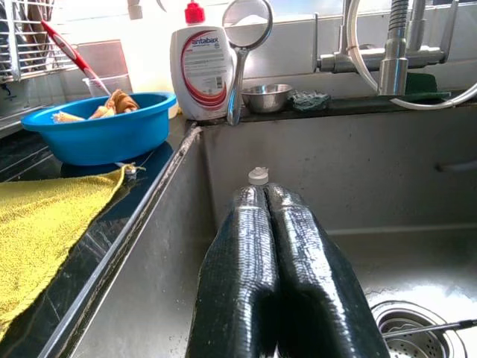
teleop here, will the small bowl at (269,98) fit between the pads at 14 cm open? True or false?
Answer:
true
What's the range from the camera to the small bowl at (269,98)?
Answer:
Roughly 44.2 cm.
